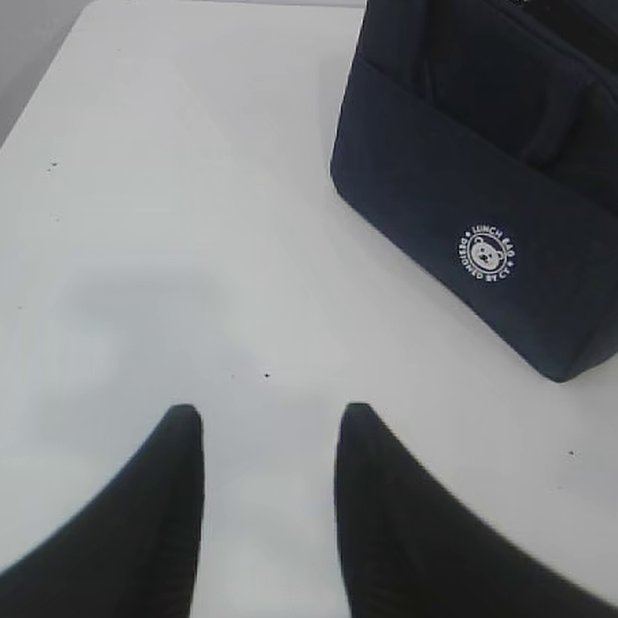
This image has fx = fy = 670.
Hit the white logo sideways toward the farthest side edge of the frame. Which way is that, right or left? Left
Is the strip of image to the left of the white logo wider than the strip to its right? Yes
